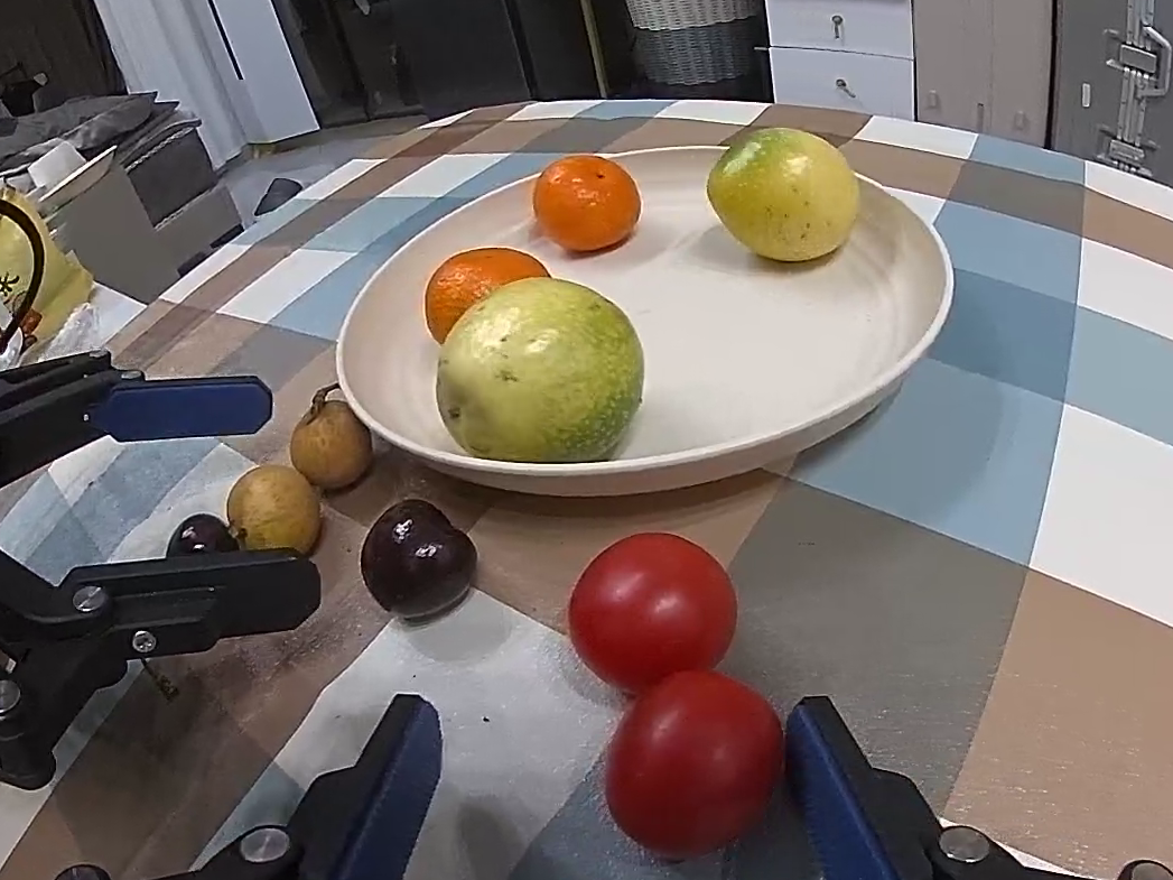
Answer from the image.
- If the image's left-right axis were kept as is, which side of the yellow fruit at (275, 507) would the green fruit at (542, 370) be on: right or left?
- Right.
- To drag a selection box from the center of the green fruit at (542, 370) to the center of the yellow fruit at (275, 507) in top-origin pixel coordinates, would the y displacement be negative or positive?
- Positive.
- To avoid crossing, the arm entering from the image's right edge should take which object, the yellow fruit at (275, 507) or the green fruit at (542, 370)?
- The green fruit.
